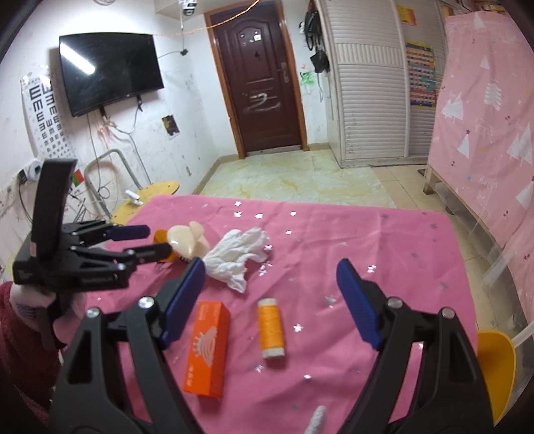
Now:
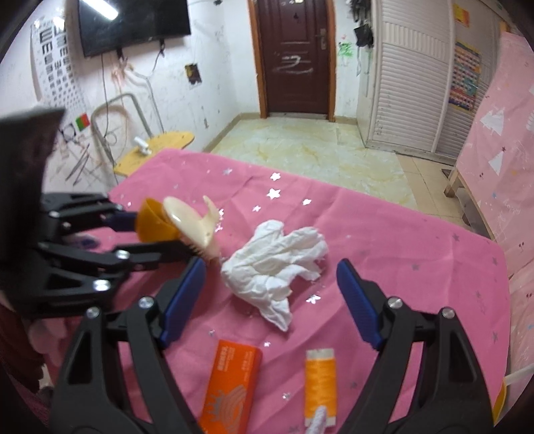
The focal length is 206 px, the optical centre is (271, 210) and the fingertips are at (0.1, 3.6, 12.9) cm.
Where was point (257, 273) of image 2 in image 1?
[223, 261]
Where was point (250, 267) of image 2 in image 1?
[217, 258]
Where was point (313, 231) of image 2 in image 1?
[258, 229]
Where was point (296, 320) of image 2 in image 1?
[251, 287]
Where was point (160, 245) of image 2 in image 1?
[156, 245]
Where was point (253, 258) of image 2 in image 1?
[219, 252]
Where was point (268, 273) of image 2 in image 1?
[230, 261]
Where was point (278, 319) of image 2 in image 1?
[237, 286]
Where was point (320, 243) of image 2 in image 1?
[262, 236]
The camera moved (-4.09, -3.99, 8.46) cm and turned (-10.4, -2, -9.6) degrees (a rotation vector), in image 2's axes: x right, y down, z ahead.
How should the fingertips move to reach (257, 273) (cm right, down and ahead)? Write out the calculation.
Same point in image 1: (223, 261)
Lens distortion: small
With the camera's turn undone = (223, 261) rotated by (10.4, 2, 9.6) degrees = (227, 215)
Parallax in y = 215 - 273 = -58 px
Pixels from centre = 215 - 210 = 5 px
Depth = (focal length × move down - pixels from centre × move ahead) / parallax = (206 × (-3.99) - 5 × 8.46) / (-58) = (-821.94 - 42.3) / (-58) = -864.24 / (-58) = 14.9 cm
Right of the camera = (x - centre x) × depth / focal length = (257 - 271) × 14.9 / 206 = -1.0 cm
Down from the camera = (y - centre y) × depth / focal length = (273 - 210) × 14.9 / 206 = 4.6 cm
Offset = (right, down, depth) - fingertips = (-1.0, 4.6, 14.9) - (0.1, 3.6, 12.9) = (-1.1, 1.0, 2.0) cm
Between the fingers? no
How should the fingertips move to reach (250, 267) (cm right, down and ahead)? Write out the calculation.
Same point in image 1: (217, 258)
Lens distortion: small
With the camera's turn undone = (217, 258) rotated by (10.4, 2, 9.6) degrees = (222, 211)
Parallax in y = 211 - 267 = -56 px
Pixels from centre = 211 - 210 = 1 px
Depth = (focal length × move down - pixels from centre × move ahead) / parallax = (206 × (-3.99) - 1 × 8.46) / (-56) = (-821.94 - 8.46) / (-56) = -830.4 / (-56) = 14.8 cm
Right of the camera = (x - centre x) × depth / focal length = (250 - 271) × 14.8 / 206 = -1.5 cm
Down from the camera = (y - centre y) × depth / focal length = (267 - 210) × 14.8 / 206 = 4.1 cm
Offset = (right, down, depth) - fingertips = (-1.5, 4.1, 14.8) - (0.1, 3.6, 12.9) = (-1.6, 0.5, 1.9) cm
Between the fingers? no
